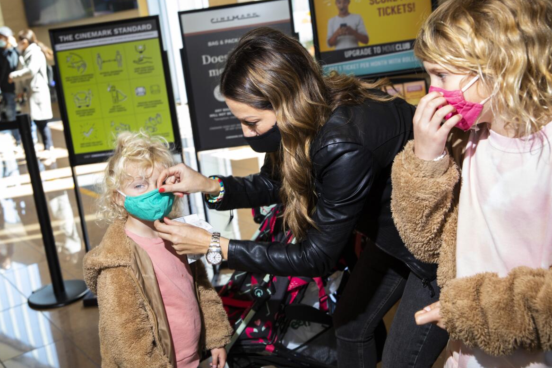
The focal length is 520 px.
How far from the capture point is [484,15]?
136cm

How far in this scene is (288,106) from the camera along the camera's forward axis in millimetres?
1822

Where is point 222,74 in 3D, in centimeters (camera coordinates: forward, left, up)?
(200, 21, 42)

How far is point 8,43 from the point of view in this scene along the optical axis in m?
9.42

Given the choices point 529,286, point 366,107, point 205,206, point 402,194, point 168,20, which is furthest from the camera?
point 168,20

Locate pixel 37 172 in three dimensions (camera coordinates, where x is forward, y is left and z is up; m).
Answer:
(3.81, 1.76, 0.09)

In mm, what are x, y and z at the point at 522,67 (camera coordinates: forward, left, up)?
(1310, -623, 295)

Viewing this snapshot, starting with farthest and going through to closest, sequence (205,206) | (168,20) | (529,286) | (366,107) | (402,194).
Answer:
(168,20) → (205,206) → (366,107) → (402,194) → (529,286)

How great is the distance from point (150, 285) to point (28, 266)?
11.1 feet

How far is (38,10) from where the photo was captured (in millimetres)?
17302

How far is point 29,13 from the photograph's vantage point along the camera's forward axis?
17224mm

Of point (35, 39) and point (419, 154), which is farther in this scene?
point (35, 39)

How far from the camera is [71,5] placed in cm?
1755

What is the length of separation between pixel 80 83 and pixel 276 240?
2150 mm

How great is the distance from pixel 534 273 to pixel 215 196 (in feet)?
4.67

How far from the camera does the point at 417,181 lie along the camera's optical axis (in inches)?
60.6

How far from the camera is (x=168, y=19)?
13290 millimetres

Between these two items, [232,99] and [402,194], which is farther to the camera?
[232,99]

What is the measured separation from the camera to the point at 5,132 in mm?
12685

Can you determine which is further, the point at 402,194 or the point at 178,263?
the point at 178,263

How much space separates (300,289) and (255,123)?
92 cm

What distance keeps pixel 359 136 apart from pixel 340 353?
104 cm

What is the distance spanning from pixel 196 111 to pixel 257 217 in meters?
1.37
